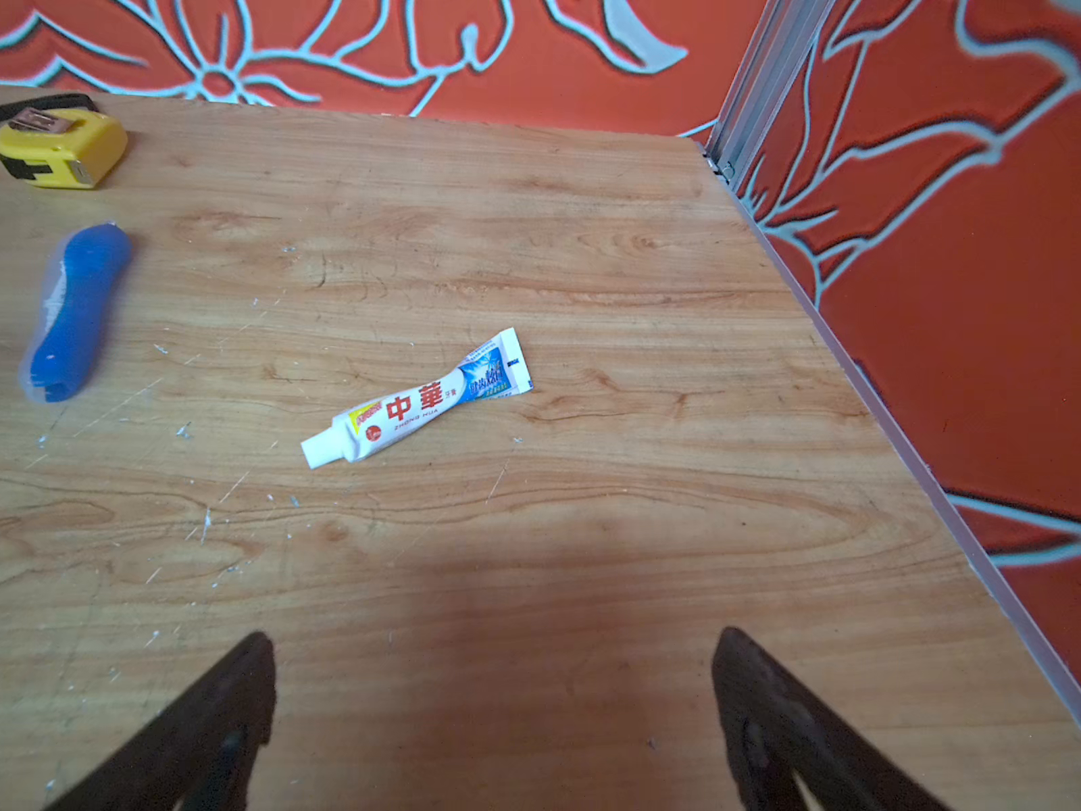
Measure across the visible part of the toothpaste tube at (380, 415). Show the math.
Physical size ≈ 10.3 cm
Edges: (302, 447), (523, 357)
Size in the image = √((523 - 302)² + (447 - 357)²) = 239 px
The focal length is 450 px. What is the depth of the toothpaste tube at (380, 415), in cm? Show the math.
Distance from the camera = focal length × physical size / size in the image = 450 × 10.3 / 239 = 19.4 cm
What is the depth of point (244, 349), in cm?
22.1
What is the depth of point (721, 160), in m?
0.45
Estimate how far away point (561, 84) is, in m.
0.43
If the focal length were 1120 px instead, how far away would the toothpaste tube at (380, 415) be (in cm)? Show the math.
Distance from the camera = focal length × physical size / size in the image = 1120 × 10.3 / 239 = 48.3 cm
